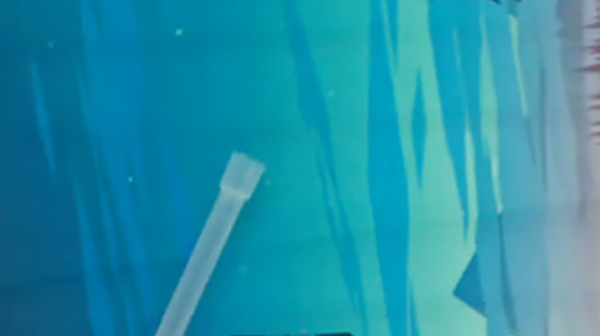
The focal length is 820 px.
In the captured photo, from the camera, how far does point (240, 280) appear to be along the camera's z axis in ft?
1.13

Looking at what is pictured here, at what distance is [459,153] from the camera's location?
35.8cm

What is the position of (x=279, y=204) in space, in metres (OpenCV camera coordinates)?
(-0.009, 0.015, 0.350)

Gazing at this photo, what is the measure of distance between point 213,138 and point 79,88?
0.201ft

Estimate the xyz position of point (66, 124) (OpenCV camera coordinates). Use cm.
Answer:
(-9.9, -1.9, 34.7)

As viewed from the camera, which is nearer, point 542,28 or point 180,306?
point 180,306

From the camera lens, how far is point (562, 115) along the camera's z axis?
0.36m

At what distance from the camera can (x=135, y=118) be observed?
35.0 cm

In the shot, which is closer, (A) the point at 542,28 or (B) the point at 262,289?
(B) the point at 262,289

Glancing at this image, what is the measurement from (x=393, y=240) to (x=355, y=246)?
1.7 cm

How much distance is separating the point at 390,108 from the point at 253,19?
0.235 feet

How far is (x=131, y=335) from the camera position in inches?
13.32

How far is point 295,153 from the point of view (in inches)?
13.90

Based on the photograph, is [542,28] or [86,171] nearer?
[86,171]

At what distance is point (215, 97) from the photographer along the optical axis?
354 mm

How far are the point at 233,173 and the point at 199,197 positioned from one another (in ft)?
0.06

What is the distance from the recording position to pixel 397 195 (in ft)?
1.16

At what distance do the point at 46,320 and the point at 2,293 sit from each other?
2.1 cm

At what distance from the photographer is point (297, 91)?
14.05 inches

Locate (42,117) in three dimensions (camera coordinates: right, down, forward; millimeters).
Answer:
(-109, -22, 347)

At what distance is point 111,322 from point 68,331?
1.8 centimetres
